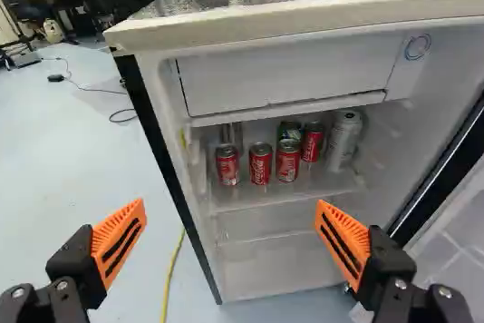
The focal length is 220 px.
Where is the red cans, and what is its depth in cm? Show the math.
Pixel: (259, 163)
Edge pixels: (261, 142), (261, 184)
Size in the image = 184 - 142 = 42 px
True size ≈ 10.4 cm
Distance = focal length × true size / size in the image = 220 × 10.4 / 42 = 54.5 cm
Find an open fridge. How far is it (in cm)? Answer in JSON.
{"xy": [308, 26], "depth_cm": 20.3}
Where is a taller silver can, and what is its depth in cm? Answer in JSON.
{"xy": [344, 141], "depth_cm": 51.4}
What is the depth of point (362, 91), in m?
0.346
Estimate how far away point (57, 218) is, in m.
1.029
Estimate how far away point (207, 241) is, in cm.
44.4
